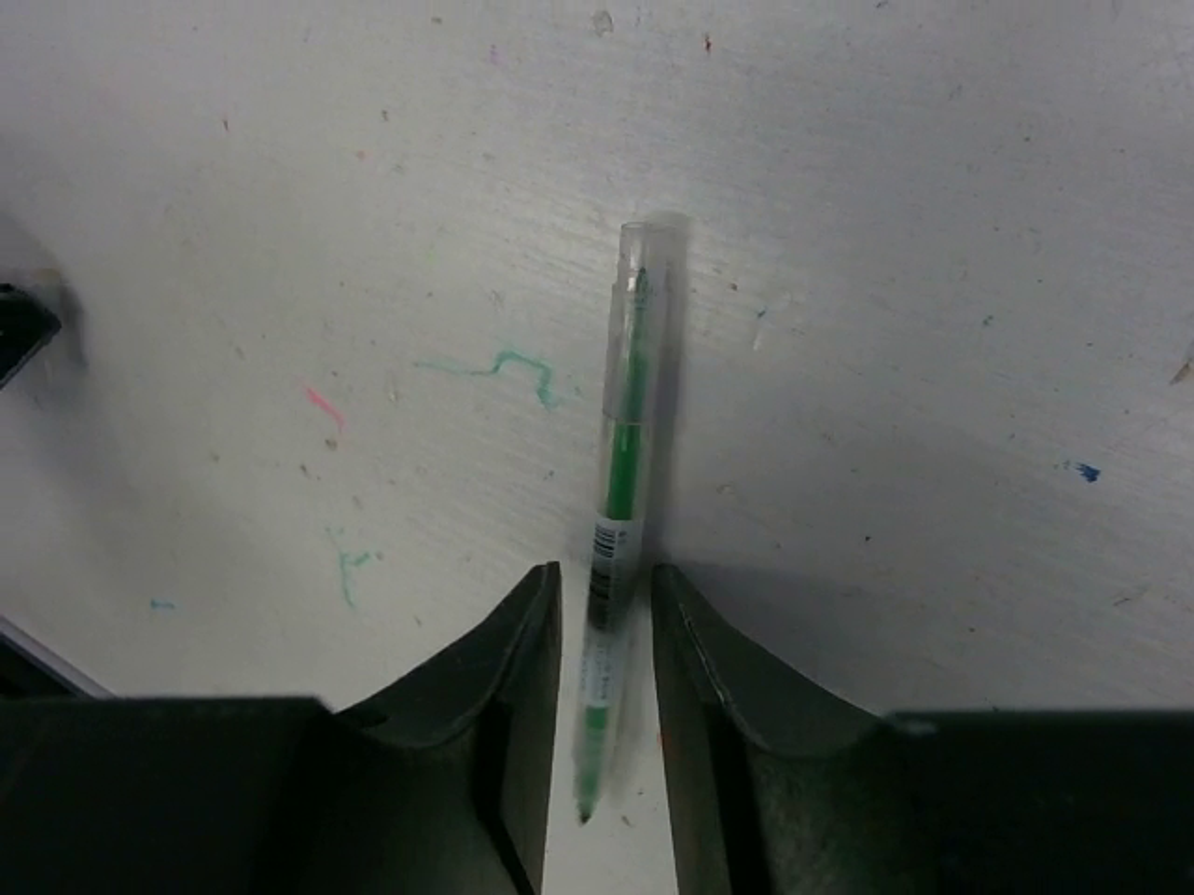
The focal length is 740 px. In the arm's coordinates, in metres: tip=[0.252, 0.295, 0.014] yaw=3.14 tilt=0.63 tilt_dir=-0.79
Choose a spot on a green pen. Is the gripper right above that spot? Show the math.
Green pen: pixel (644, 252)
Spot straight below the gripper: (605, 547)
Error right in the image ≈ 0.006 m
Error up in the image ≈ 0.059 m
Image right, in the arm's axes = (cos(yaw), sin(yaw)) = (cos(3.14), sin(3.14)) = (-1.000, 0.002)
Image up, in the arm's axes = (-sin(yaw), cos(yaw)) = (-0.002, -1.000)
Move = error right · image right + error up · image up = 0.006 · (-1.000, 0.002) + 0.059 · (-0.002, -1.000) = (-0.006, -0.059) m
Goal = tip + move = (0.252, 0.295) + (-0.006, -0.059) = (0.246, 0.236) m
Distance to move = √((-0.006)² + (-0.059)²) = 0.059 m
Lined up (within 0.02 m)? 0.059 ≥ 0.02, so no
